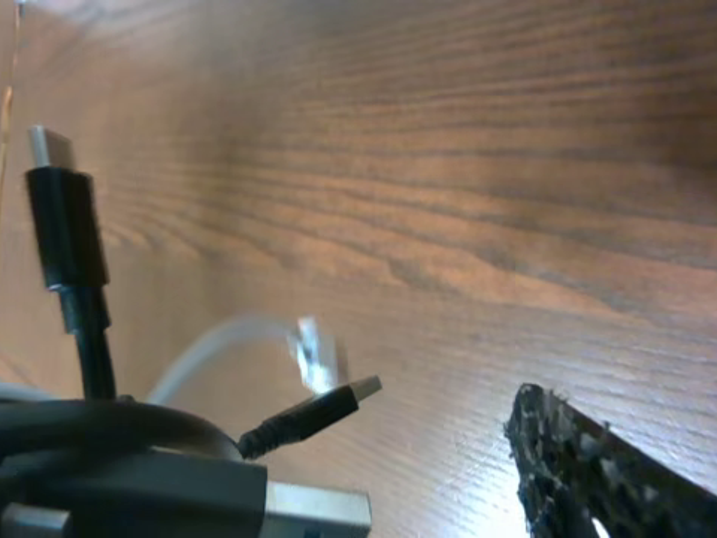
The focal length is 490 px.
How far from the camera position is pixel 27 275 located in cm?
60.1

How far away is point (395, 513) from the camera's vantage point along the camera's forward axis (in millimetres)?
230

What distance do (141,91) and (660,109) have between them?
1.333ft

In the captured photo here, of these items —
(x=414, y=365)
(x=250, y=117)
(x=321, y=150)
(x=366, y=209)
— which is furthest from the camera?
(x=250, y=117)

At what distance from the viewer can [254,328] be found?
0.303 meters

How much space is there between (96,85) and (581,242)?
1.669 ft

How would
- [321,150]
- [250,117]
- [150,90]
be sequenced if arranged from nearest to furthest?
[321,150] < [250,117] < [150,90]

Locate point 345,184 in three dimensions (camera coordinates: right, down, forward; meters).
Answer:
(-0.007, -0.045, 0.262)

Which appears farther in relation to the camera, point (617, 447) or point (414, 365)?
point (414, 365)

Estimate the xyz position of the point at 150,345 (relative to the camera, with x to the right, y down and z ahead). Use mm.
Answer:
(-171, 63, 384)

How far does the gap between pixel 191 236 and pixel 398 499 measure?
0.232 meters

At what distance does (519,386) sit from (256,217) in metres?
0.188

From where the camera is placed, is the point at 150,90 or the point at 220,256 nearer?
the point at 220,256

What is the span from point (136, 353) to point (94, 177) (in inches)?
8.06

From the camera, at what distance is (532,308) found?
7.73 inches

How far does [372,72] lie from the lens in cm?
25.5

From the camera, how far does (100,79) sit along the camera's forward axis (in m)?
0.484

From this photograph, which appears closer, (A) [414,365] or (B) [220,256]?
(A) [414,365]

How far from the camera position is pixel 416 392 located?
227 millimetres

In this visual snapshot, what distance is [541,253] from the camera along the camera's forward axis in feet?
0.642

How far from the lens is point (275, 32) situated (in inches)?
12.12

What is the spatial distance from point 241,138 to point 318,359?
0.161 m

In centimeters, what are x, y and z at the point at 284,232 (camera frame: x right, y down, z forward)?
(-4.5, -2.2, 29.1)
